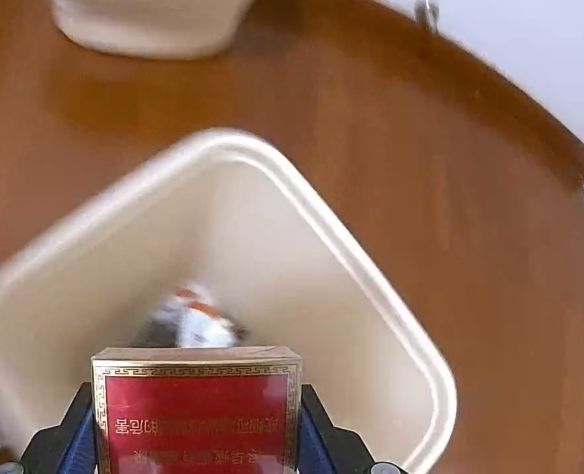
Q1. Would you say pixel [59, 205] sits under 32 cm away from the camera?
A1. Nope.

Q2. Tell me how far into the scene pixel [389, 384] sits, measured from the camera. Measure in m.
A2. 0.258 m.

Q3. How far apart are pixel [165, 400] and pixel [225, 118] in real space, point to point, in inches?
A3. 19.9 in.

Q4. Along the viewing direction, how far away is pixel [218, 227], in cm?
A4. 30.9 cm.

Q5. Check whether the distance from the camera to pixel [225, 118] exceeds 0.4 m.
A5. Yep.

